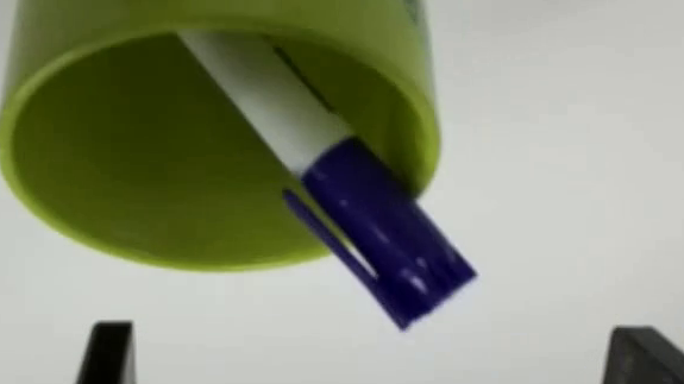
The spot at pixel (296, 282) appears at a camera distance of 431 mm.
Straight-line distance, the spot at pixel (261, 81) to the spot at pixel (13, 274): 274 mm.
The range from the camera to the spot at pixel (299, 14) is 145 mm.
The distance between the camera and the spot at pixel (676, 293) comes out to 472 mm.
In camera coordinates, the spot at pixel (19, 341) has a depth of 478 mm.
The spot at pixel (186, 365) sits 519 mm from the camera.
Comparing the spot at pixel (261, 81) with the spot at pixel (13, 274), the nearer to the camera is the spot at pixel (261, 81).
